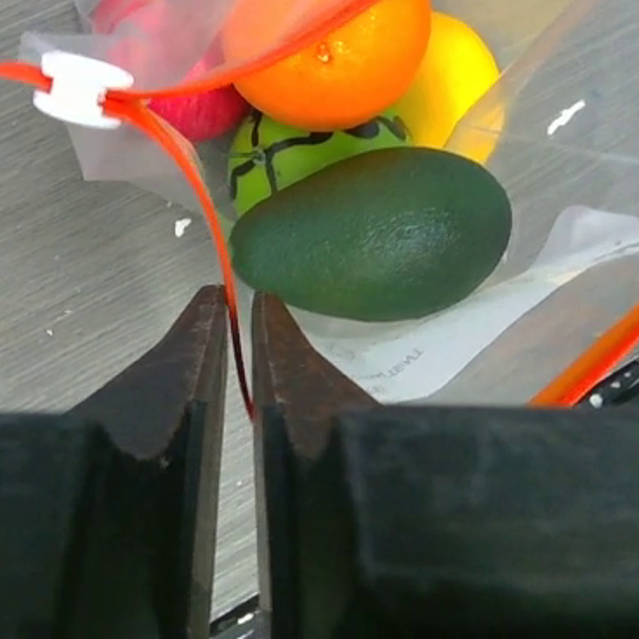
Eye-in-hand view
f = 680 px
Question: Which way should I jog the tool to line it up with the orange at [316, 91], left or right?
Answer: Hmm, right.

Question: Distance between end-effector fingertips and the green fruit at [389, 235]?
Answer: Close to 0.085 m.

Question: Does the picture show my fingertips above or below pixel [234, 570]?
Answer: The fingertips appear above pixel [234, 570] in the picture.

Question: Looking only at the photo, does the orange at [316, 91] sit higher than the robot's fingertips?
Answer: Yes.

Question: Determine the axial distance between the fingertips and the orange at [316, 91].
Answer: Estimated 0.094 m.

